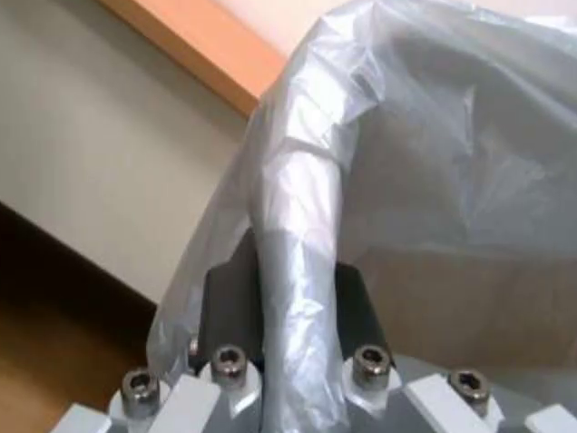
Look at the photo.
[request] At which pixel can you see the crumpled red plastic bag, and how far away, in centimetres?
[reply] This image doesn't seem to have a crumpled red plastic bag in it.
[request] Any garbage bag in view?
[reply] Yes
